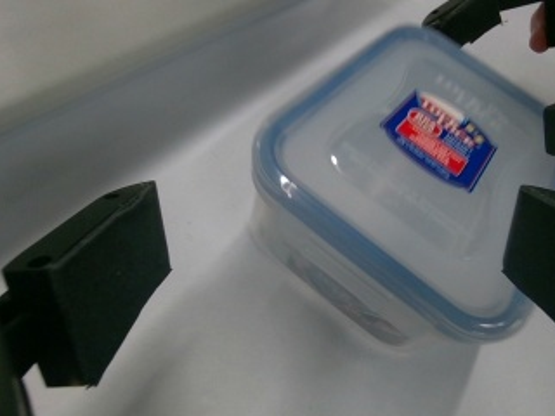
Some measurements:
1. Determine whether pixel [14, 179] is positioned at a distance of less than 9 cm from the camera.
no
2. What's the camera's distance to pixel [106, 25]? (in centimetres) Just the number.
17.0
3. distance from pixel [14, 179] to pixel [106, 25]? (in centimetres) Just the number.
7.8
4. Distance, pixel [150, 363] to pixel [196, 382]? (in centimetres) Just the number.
1.5
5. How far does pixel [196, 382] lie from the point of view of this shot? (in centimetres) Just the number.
11.7
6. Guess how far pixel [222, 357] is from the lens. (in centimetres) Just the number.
12.2
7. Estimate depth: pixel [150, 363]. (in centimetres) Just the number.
11.8
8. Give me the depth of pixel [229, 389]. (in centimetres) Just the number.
11.8
